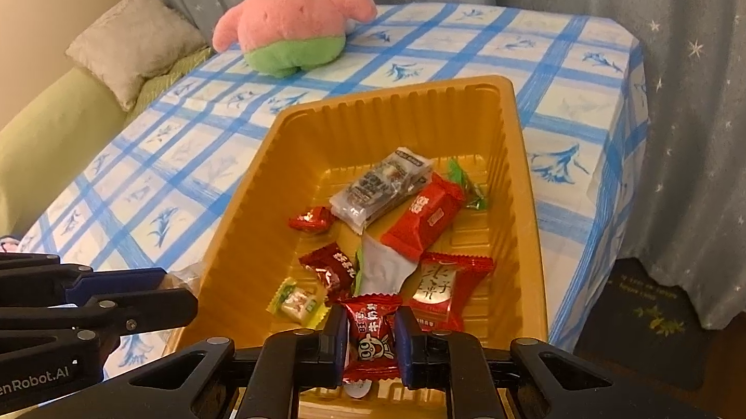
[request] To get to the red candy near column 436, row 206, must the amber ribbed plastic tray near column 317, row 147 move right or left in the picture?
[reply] right
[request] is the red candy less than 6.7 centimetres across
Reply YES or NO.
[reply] YES.
